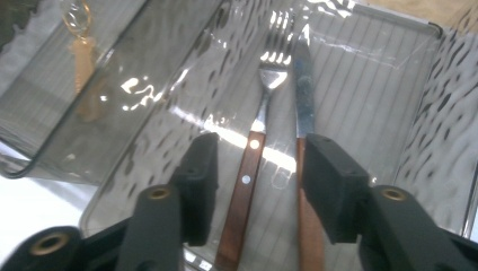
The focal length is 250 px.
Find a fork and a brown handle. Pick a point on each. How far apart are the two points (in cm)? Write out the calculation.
Fork: pixel (276, 58), depth ~ 21.8 cm
Brown handle: pixel (231, 243), depth ~ 16.9 cm
Difference across the image ~ 14.9 cm
Depth difference = 21.8 - 16.9 = 4.9 cm
Straight-line distance = sqrt(difference across the image**2 + depth difference**2) = sqrt(14.9**2 + 4.9**2) = 15.7 cm
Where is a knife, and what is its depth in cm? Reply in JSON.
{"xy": [311, 245], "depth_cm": 16.1}
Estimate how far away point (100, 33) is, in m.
0.241
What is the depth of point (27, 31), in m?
0.229
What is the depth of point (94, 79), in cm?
13.9
